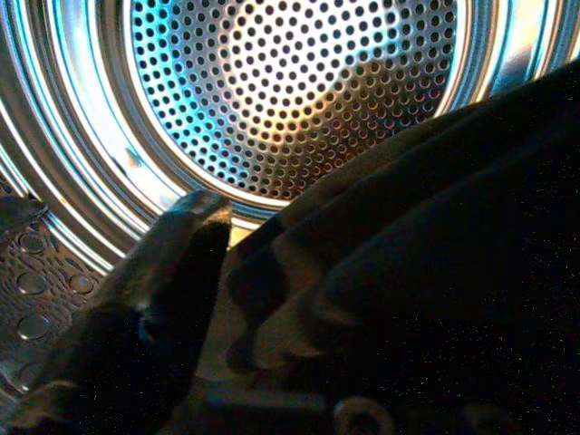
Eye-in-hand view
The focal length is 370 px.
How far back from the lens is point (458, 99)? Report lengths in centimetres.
34.6

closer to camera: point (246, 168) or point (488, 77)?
point (488, 77)

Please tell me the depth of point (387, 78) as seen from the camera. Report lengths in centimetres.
35.8

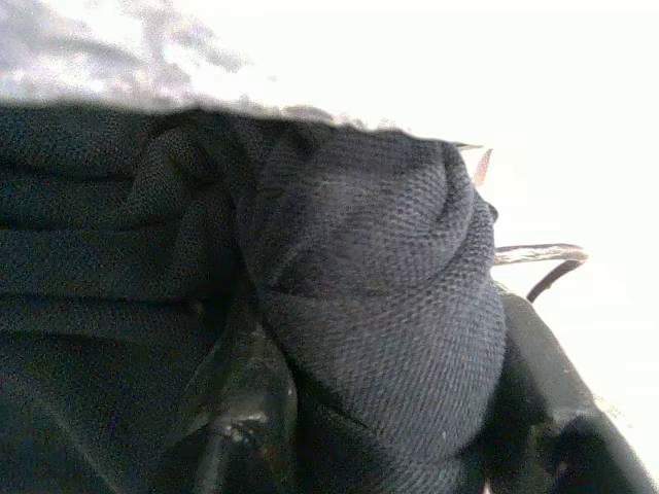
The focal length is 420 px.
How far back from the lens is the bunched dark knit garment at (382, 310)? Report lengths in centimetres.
5.7

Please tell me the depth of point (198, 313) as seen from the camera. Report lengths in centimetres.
8.9

